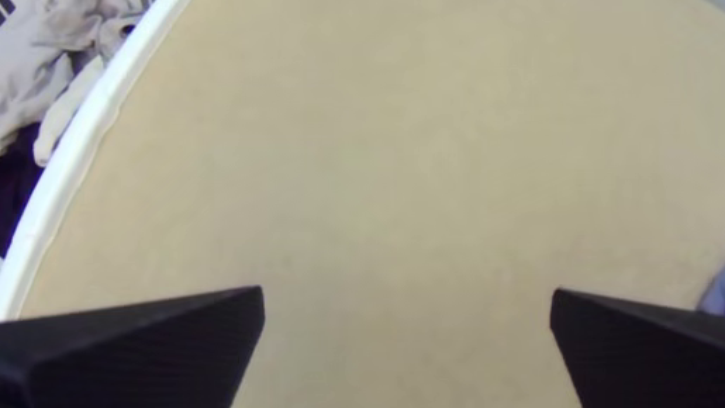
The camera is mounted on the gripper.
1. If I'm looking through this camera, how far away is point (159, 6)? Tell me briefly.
Point (159, 6) appears at a camera distance of 12.5 inches.
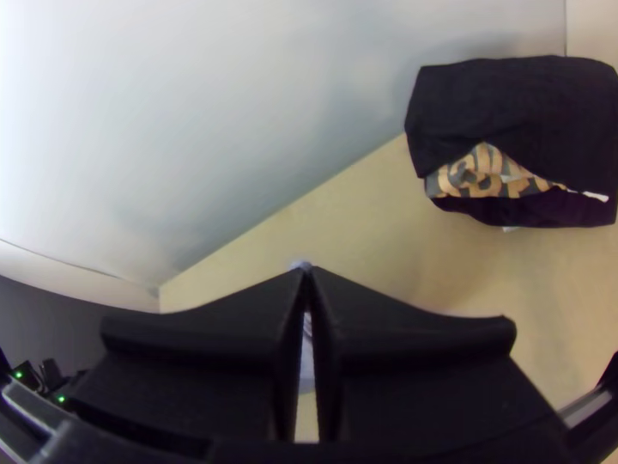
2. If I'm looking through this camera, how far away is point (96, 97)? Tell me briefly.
Point (96, 97) appears at a camera distance of 16.1 inches.
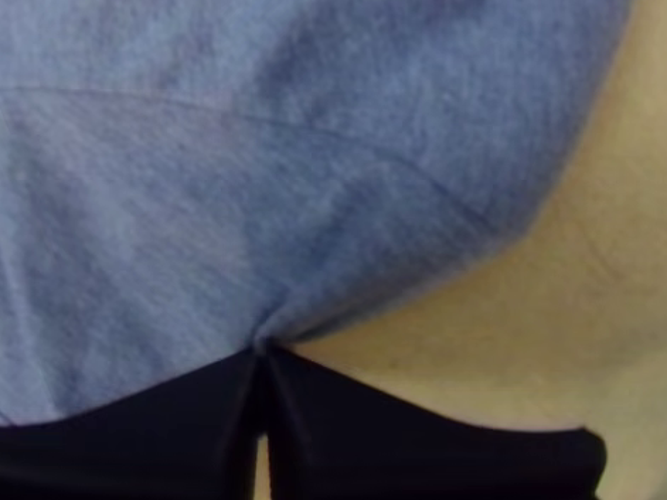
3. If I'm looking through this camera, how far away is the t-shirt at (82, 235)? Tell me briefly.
The t-shirt at (82, 235) appears at a camera distance of 4.2 inches.
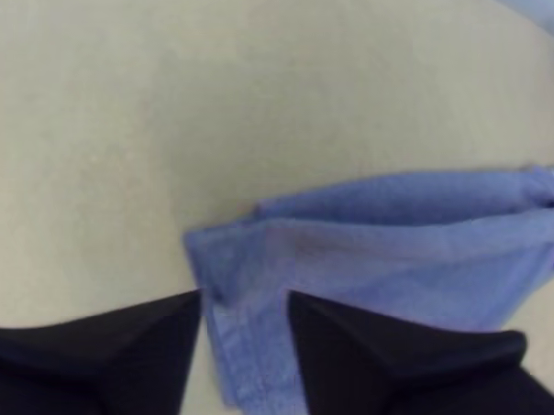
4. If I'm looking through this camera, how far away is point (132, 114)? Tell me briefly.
Point (132, 114) appears at a camera distance of 7.0 inches.
